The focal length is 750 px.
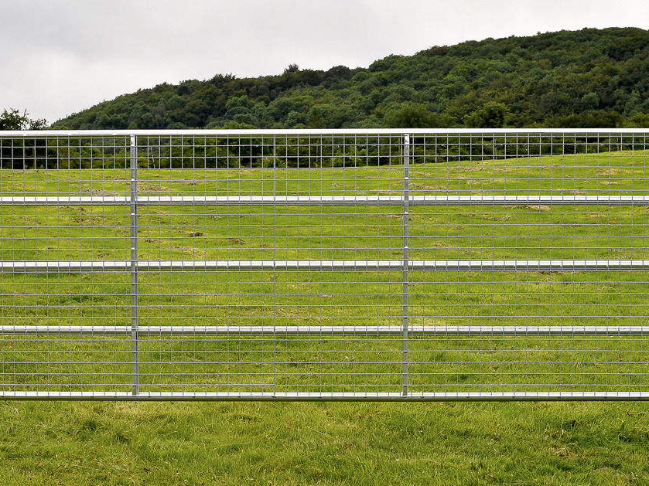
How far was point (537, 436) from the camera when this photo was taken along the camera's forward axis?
6.05 meters

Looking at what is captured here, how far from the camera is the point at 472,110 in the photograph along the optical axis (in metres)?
38.0

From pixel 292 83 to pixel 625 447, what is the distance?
96.1ft

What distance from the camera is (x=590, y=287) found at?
41.3 feet

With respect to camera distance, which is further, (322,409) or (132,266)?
(322,409)

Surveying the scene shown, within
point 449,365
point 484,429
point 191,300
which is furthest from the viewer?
point 191,300

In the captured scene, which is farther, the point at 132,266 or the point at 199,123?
the point at 199,123

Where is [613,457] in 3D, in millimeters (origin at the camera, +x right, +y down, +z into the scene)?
(2167, 1615, 5701)

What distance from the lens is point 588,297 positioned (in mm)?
11366

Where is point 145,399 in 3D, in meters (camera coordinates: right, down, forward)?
(-1.33, 1.16, 5.47)

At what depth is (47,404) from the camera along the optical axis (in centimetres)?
666

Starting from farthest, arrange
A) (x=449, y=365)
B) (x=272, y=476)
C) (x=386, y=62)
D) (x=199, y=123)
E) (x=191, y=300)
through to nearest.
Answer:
(x=386, y=62)
(x=199, y=123)
(x=191, y=300)
(x=449, y=365)
(x=272, y=476)

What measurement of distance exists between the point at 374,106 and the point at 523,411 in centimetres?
2882

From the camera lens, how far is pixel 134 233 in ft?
17.5

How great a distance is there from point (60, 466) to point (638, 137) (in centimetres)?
505

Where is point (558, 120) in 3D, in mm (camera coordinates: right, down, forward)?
(11517, -6008, 37803)

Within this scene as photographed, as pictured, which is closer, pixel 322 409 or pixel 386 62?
pixel 322 409

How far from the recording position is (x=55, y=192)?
5.69 meters

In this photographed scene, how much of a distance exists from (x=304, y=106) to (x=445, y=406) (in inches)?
1004

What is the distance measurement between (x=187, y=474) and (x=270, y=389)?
7.34ft

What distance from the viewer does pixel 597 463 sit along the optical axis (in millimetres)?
5574

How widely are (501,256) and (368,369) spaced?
809cm

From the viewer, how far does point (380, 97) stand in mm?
35561
